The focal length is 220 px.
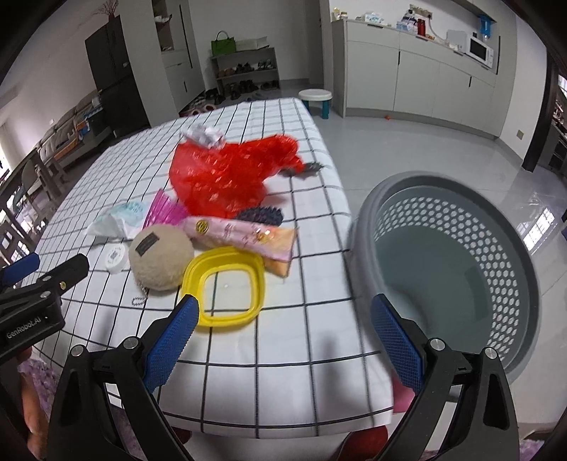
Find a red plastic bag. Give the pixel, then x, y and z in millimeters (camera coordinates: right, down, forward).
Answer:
[226, 177], at (-59, -66, 211)

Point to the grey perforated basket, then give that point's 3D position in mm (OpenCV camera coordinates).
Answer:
[457, 270], at (287, 46, 276)

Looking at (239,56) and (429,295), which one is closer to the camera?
(429,295)

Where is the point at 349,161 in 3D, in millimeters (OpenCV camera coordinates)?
(348, -430, 1077)

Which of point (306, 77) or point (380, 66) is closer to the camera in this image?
point (380, 66)

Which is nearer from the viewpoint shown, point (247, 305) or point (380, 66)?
point (247, 305)

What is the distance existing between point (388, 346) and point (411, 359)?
0.02 metres

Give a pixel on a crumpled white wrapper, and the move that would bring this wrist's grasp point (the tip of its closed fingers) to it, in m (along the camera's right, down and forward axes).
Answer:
[203,135], offset (-0.083, -0.143, 0.061)

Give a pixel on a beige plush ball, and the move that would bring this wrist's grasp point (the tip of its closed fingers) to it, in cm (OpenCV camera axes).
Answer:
[159,257], offset (-10.9, -2.3, 3.6)

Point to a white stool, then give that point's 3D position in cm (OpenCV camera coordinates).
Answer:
[315,96], at (22.4, -105.1, 131.1)

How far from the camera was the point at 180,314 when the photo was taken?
91 millimetres

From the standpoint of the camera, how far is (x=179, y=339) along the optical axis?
85mm

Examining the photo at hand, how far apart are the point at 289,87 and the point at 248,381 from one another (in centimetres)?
302.1

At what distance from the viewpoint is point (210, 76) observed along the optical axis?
2.21 m

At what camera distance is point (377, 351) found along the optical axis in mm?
136

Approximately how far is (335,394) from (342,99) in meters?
1.78

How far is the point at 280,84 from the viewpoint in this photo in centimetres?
225.5

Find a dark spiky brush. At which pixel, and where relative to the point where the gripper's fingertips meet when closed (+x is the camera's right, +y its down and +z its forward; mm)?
[260, 215], offset (-26, -64, 90)

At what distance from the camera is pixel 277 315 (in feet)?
0.54

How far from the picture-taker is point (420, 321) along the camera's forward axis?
35.1 cm

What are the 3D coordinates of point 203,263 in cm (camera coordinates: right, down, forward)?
(-7.4, 2.0, 18.9)

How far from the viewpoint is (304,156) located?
0.30 meters

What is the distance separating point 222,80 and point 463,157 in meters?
2.83
